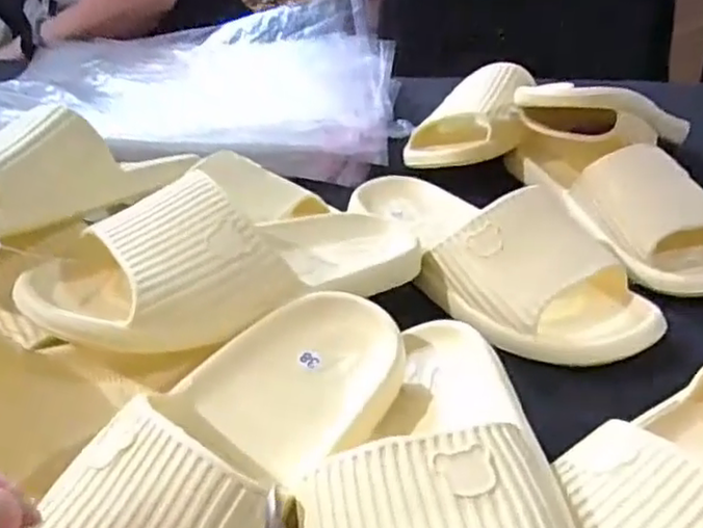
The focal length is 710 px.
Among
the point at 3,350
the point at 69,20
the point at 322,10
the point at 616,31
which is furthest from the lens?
the point at 616,31

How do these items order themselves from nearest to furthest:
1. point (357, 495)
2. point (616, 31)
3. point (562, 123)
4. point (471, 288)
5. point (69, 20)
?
point (357, 495) < point (471, 288) < point (562, 123) < point (69, 20) < point (616, 31)

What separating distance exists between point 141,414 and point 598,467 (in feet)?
0.648

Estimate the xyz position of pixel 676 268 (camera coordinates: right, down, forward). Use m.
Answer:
(0.236, 0.003, 0.513)

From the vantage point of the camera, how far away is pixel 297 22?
34.66 inches

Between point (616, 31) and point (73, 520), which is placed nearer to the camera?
point (73, 520)

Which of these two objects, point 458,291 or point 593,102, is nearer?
point 458,291

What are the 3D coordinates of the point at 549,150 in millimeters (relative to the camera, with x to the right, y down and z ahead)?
(183, -105, 652)

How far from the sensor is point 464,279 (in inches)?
18.66

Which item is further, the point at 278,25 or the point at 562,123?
the point at 278,25

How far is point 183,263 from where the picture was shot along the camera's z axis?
1.234 ft

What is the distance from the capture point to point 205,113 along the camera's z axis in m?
0.828

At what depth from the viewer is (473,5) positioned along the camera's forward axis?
1.230m

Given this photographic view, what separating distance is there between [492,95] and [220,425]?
17.47 inches

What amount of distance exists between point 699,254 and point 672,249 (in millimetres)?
20

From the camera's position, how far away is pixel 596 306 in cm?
47.5

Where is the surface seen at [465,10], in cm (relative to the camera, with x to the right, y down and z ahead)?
(20.0, -44.4, 123.7)

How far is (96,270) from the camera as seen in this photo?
0.412 metres

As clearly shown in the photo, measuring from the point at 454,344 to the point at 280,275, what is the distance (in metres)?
0.105

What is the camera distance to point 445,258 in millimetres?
486

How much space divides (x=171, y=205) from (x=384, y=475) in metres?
0.213

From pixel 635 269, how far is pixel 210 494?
1.224 ft

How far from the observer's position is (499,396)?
0.344 metres
